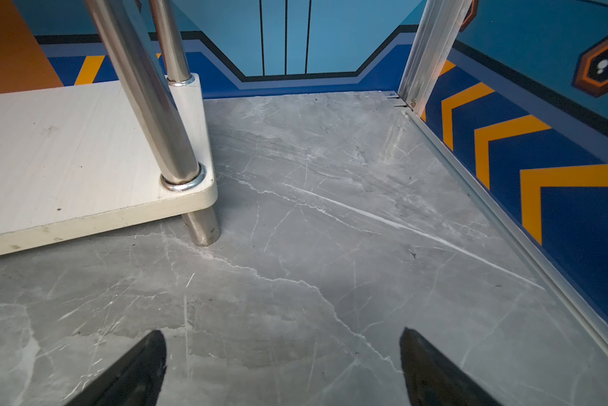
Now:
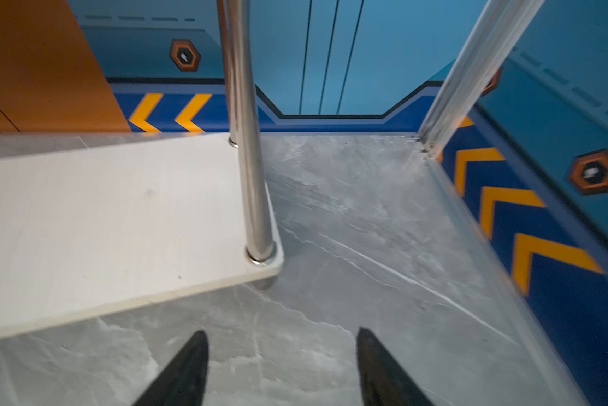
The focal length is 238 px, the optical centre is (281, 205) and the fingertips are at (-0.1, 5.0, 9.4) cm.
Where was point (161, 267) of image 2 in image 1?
[37, 200]
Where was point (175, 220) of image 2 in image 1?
[75, 152]
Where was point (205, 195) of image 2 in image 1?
[122, 128]
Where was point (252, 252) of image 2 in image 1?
[168, 176]
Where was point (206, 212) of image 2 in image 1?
[119, 143]
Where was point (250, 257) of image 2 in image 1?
[166, 183]
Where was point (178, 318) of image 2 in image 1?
[84, 285]
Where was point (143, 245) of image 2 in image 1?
[21, 179]
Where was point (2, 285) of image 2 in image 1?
out of view
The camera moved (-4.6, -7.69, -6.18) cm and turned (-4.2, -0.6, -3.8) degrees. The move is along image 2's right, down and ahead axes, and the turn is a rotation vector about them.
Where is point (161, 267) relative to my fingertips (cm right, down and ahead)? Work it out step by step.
In image 1: (37, 200)
Lens distortion: small
Without the rotation = (37, 200) rotated by (4.2, 0.6, 3.8) degrees = (42, 167)
Parallax in x = 42 - 161 = -119 px
Pixels from centre = 42 - 281 = -239 px
Depth = (focal length * move right - pixels from centre * move ahead) / parallax = (238 * (-4.6) - (-239) * (-6.18)) / (-119) = (-1094.8 - 1477.02) / (-119) = -2571.82 / (-119) = 21.6 cm
Right of the camera: about -10.8 cm
Down from the camera: about 5.3 cm
From the fingertips = (right, down, depth) - fingertips = (-10.8, 5.3, 21.6) - (-0.1, 5.0, 9.4) = (-10.7, 0.3, 12.2) cm
If I closed now, would that point be between the fingertips? no
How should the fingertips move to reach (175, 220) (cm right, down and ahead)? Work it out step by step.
In image 1: (75, 152)
Lens distortion: small
Without the rotation = (75, 152) rotated by (4.2, 0.6, 3.8) degrees = (80, 120)
Parallax in y = 120 - 220 = -100 px
Pixels from centre = 120 - 205 = -85 px
Depth = (focal length * move down - pixels from centre * move ahead) / parallax = (238 * (-7.69) - (-85) * (-6.18)) / (-100) = (-1830.22 - 525.3) / (-100) = -2355.52 / (-100) = 23.6 cm
Right of the camera = (x - centre x) * depth / focal length = (175 - 281) * 23.6 / 238 = -10.5 cm
Down from the camera = (y - centre y) * depth / focal length = (220 - 205) * 23.6 / 238 = 1.5 cm
From the fingertips = (right, down, depth) - fingertips = (-10.5, 1.5, 23.6) - (-0.1, 5.0, 9.4) = (-10.4, -3.5, 14.2) cm
If I closed now, would that point be between the fingertips? no
